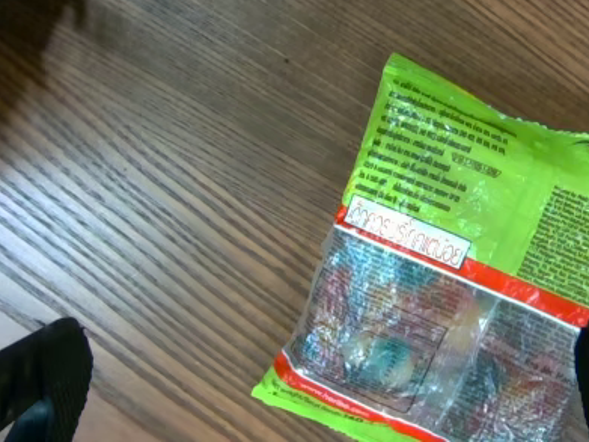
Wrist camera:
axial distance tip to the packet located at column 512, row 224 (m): 0.09
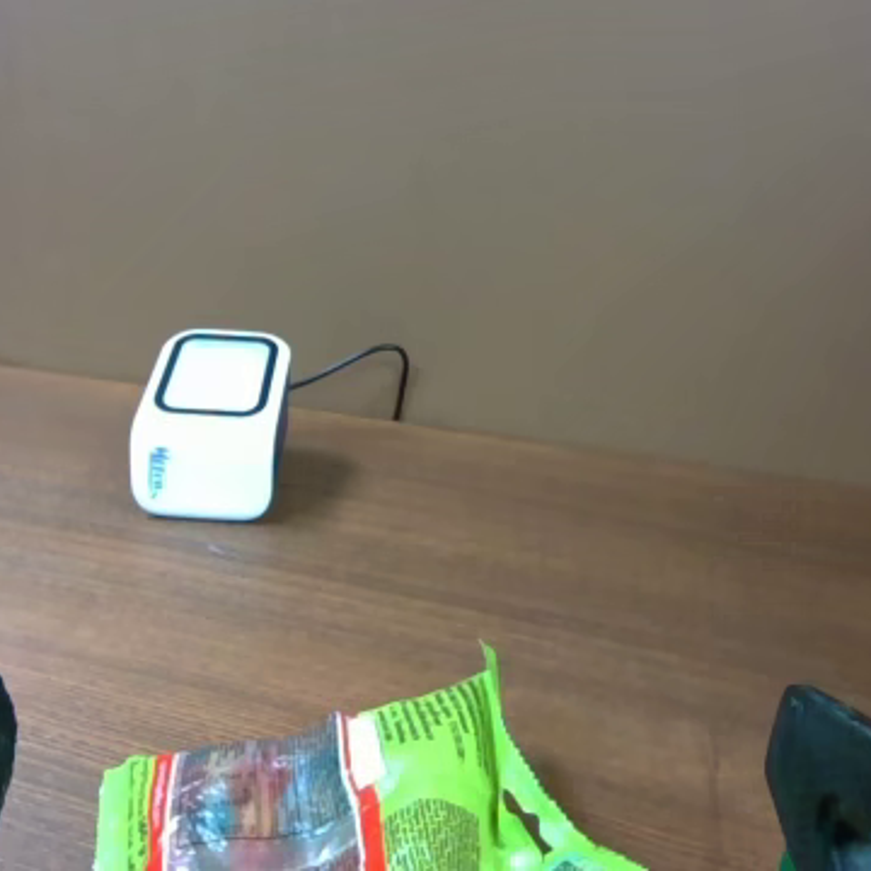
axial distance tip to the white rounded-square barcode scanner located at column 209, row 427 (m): 0.37
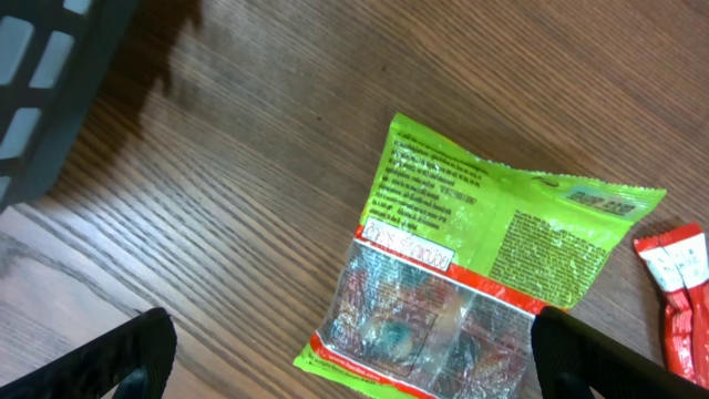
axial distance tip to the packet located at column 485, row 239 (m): 0.09
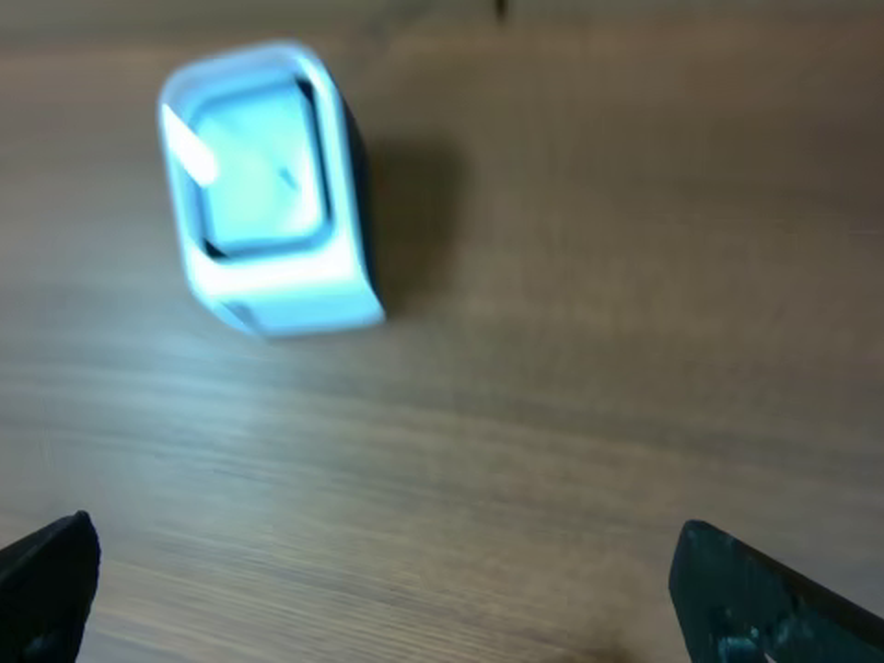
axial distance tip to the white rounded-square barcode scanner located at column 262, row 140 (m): 0.22
